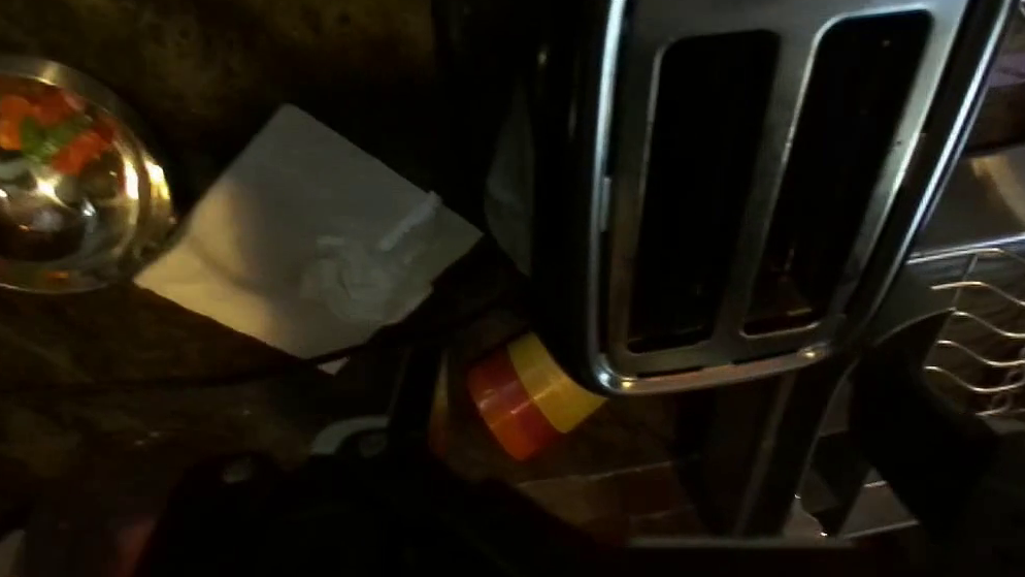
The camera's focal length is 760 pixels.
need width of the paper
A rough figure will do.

5 inches.

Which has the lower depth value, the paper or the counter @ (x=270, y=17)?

The counter.

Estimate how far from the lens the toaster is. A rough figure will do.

10 inches.

